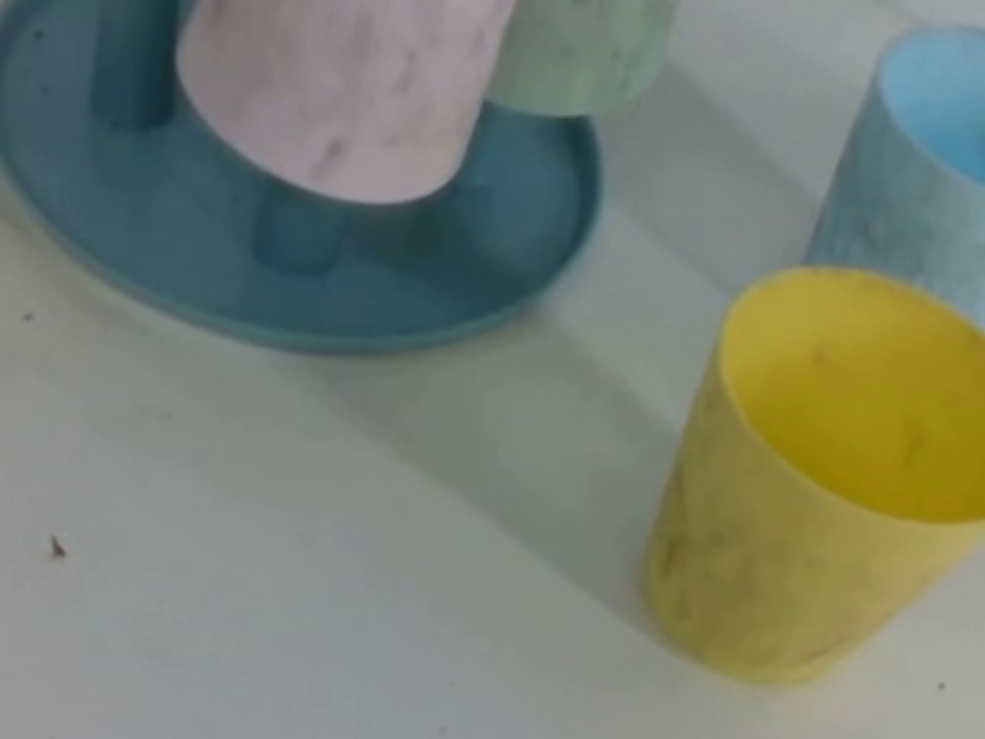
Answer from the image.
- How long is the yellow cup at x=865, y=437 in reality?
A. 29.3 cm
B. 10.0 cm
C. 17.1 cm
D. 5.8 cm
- B. 10.0 cm
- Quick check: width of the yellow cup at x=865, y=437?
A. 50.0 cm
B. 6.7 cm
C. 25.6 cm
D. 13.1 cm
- B. 6.7 cm
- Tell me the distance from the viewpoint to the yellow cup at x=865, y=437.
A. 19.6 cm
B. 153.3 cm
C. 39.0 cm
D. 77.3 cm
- C. 39.0 cm
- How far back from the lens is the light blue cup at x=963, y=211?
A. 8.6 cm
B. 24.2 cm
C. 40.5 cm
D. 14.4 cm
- C. 40.5 cm
